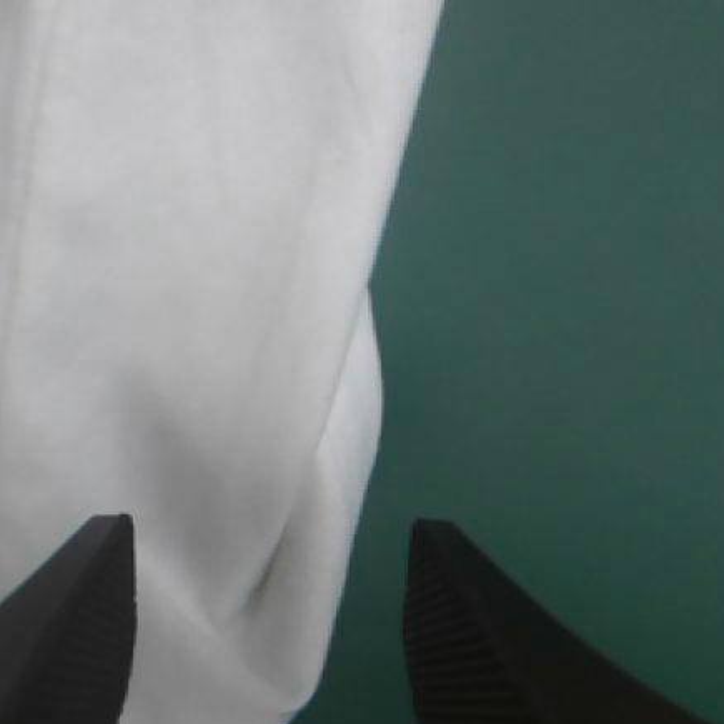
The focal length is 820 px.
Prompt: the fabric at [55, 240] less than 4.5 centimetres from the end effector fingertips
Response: no

